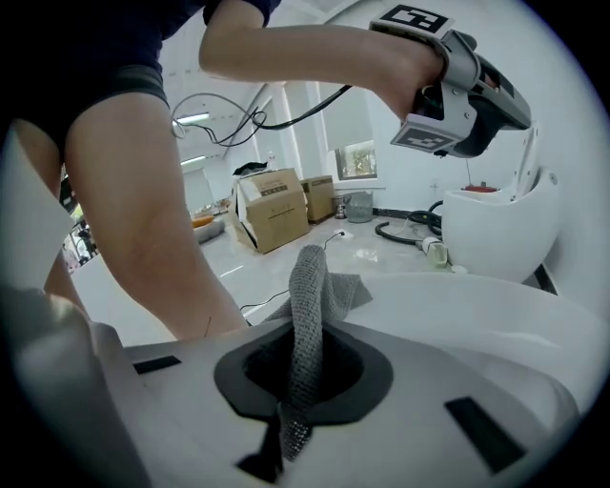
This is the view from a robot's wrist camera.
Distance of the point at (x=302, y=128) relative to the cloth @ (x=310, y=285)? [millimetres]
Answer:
Somewhere around 2977 millimetres.
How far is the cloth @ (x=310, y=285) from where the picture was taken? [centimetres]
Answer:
I'd say 9.8 centimetres.
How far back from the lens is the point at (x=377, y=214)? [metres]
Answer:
Close to 1.702 metres.
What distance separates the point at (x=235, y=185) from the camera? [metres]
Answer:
The depth is 1.095 metres.
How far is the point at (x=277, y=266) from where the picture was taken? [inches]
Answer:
The camera is 42.3 inches from the point at (x=277, y=266).
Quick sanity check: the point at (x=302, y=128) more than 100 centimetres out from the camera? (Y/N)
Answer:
Y
